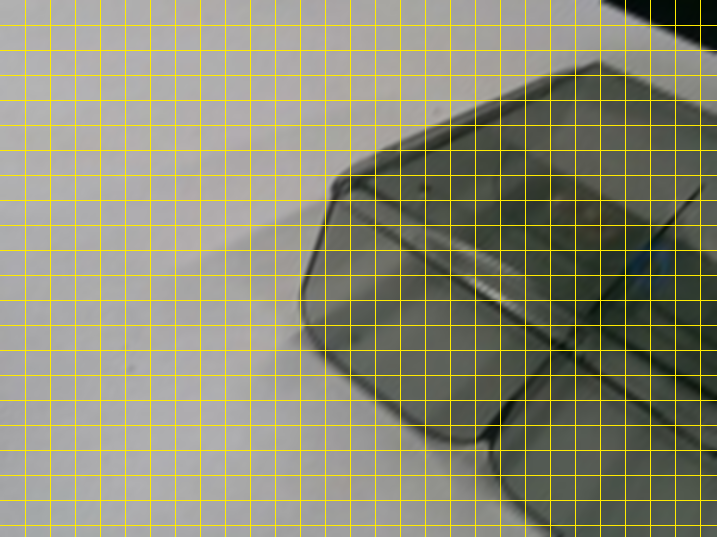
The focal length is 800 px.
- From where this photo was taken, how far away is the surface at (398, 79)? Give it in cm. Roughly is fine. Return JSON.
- {"value_cm": 39}
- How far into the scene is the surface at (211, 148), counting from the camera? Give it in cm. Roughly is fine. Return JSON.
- {"value_cm": 28}
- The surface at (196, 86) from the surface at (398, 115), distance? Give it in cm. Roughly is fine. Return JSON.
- {"value_cm": 9}
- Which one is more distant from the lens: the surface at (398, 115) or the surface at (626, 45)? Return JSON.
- {"value": "surface at (626, 45)"}
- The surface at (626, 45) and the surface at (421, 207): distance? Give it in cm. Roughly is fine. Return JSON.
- {"value_cm": 41}
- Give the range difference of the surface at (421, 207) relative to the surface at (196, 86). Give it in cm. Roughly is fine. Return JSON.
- {"value_cm": -12}
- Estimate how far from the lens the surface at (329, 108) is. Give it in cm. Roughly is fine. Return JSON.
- {"value_cm": 34}
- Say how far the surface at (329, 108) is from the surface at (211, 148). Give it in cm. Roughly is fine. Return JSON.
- {"value_cm": 7}
